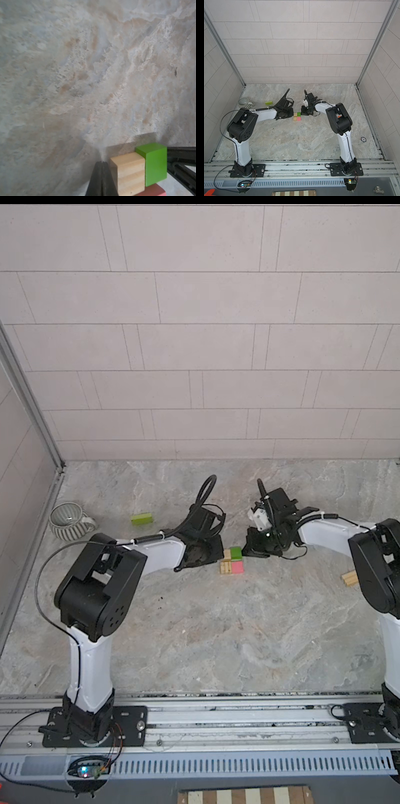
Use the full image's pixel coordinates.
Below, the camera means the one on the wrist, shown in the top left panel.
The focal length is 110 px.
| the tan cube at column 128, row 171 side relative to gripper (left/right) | right |
